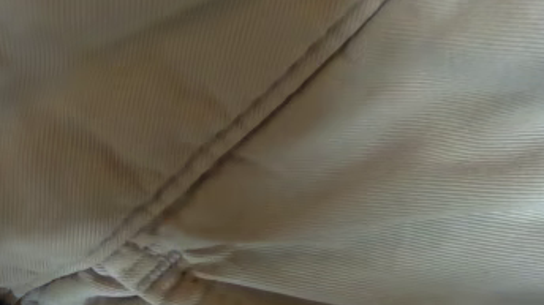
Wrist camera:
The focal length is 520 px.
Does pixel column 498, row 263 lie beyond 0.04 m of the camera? yep
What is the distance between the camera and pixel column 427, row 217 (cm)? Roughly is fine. roughly 8 cm
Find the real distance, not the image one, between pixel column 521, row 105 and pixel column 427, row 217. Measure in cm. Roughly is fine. roughly 2 cm
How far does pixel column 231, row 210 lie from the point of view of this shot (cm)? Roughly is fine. roughly 8 cm
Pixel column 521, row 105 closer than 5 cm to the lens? nope
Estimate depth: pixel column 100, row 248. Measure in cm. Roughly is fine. roughly 9 cm
